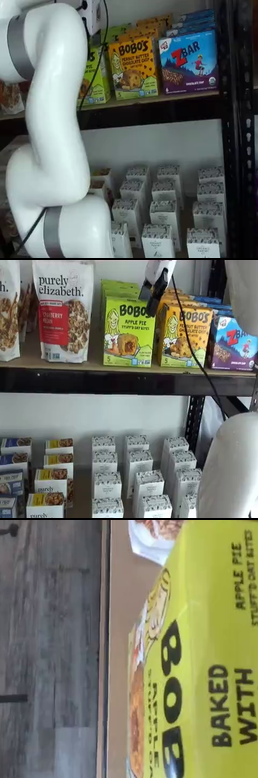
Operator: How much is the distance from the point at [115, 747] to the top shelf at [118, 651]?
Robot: 7.0 cm
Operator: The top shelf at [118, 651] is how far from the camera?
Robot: 30.7 cm
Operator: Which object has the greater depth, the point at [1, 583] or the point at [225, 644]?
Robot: the point at [1, 583]
